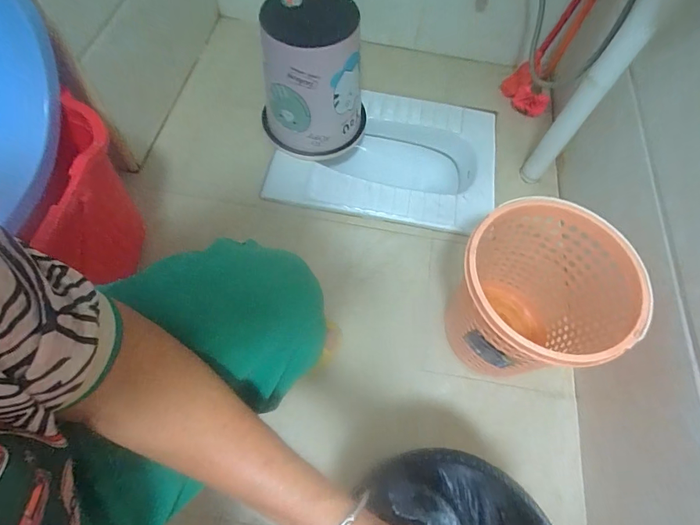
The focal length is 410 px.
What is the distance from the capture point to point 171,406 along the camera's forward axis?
0.282 m

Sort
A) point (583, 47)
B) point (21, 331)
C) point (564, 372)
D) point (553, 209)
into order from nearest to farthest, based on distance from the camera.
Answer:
point (21, 331)
point (553, 209)
point (564, 372)
point (583, 47)

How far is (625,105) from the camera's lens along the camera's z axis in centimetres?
79.9

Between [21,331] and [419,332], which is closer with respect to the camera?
[21,331]

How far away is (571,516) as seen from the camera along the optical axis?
666 millimetres

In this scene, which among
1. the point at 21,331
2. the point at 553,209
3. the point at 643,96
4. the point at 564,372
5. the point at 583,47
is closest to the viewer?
the point at 21,331

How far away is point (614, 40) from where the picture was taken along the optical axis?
742 mm

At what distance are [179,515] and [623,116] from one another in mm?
1079

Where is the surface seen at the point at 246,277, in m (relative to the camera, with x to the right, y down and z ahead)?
(-0.087, 0.012, 0.344)

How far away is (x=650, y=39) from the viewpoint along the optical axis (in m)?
0.710

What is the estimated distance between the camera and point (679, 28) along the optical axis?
66.4 cm

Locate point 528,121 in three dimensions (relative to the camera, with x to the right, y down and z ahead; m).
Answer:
(0.497, -0.395, 1.149)

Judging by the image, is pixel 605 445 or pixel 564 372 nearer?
pixel 605 445

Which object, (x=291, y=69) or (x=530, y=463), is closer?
(x=530, y=463)

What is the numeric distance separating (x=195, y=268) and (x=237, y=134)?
2.838 ft

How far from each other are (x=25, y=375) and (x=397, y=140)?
1.085m

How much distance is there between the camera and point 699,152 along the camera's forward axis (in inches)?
25.29

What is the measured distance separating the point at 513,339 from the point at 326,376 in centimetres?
33.6

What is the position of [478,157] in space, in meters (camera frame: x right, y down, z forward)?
(0.354, -0.289, 1.132)

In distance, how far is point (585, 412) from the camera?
2.531 ft

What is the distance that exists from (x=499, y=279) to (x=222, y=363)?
25.75 inches

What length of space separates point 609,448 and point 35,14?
114.0 cm

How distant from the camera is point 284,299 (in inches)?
13.25
